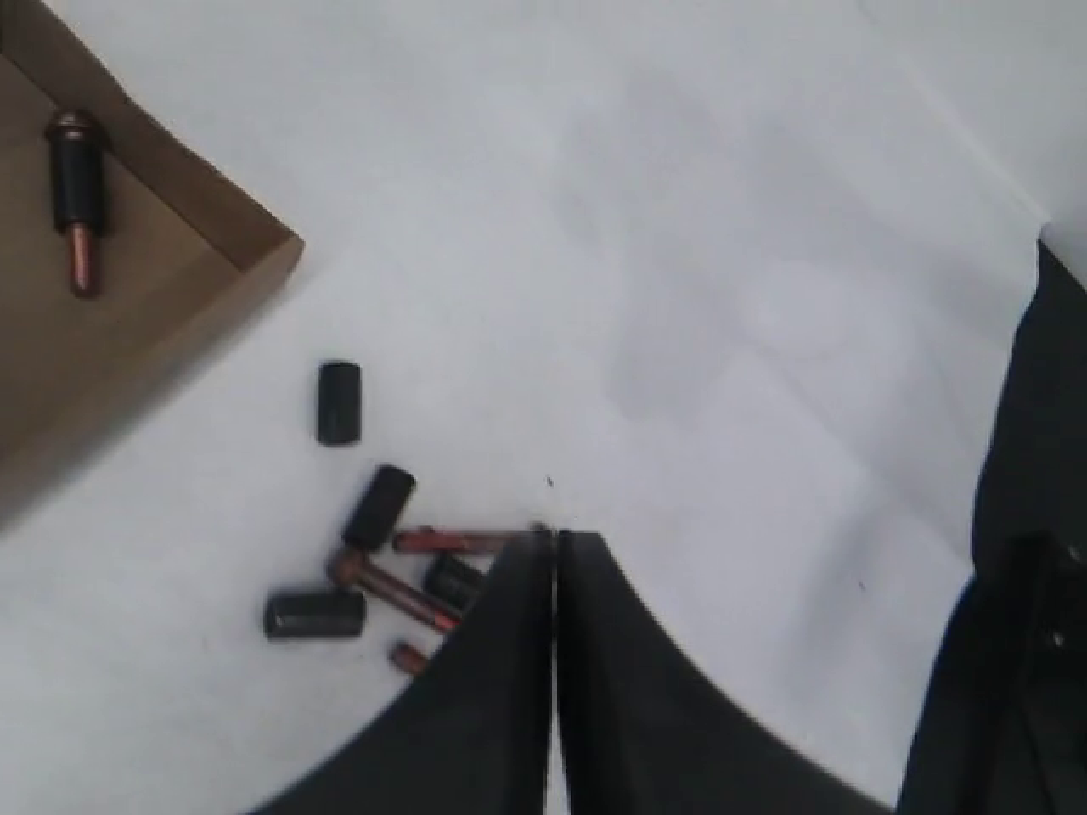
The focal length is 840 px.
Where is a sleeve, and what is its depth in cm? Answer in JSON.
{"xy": [338, 401], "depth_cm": 33.7}
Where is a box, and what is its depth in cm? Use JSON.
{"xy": [153, 382], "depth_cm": 29.4}
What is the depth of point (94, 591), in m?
0.29
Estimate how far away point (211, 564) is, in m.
0.31
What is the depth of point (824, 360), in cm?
52.3
